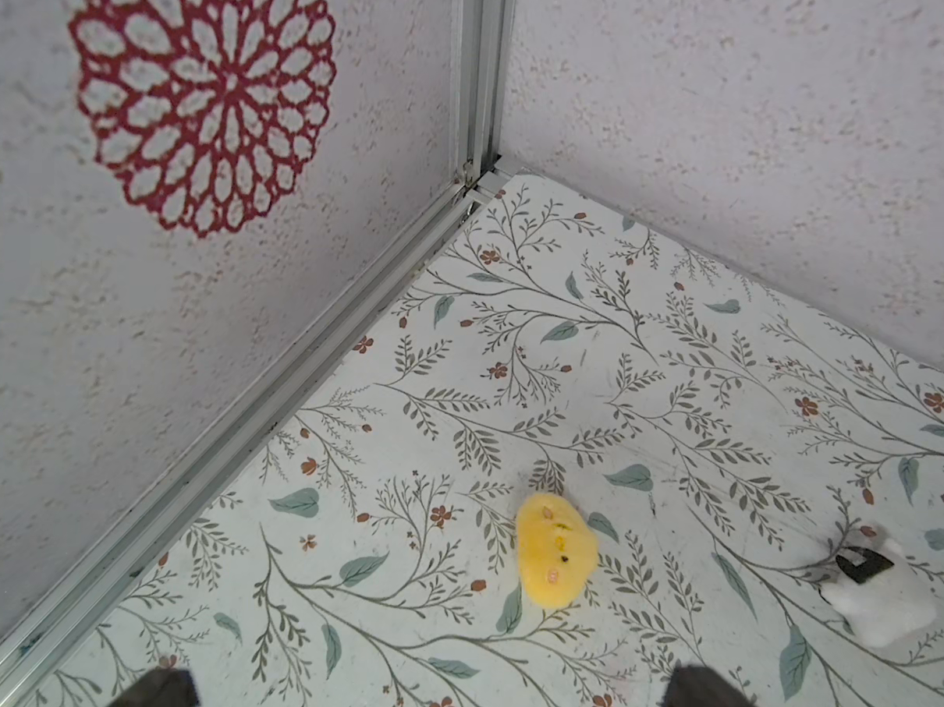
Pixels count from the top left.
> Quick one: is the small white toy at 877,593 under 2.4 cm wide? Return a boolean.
False
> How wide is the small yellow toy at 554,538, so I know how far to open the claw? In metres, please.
I'd estimate 0.047 m.
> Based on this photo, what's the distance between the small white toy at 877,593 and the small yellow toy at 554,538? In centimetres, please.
Best guess: 18.2 cm.
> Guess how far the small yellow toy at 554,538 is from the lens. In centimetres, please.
Around 30.8 cm.
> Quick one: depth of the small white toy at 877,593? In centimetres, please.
About 29.3 cm from the camera.
